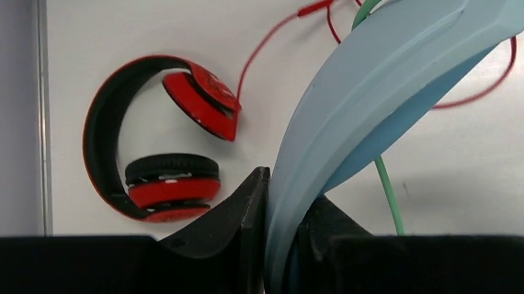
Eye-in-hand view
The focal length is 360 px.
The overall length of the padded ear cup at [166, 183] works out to 3.3 in.
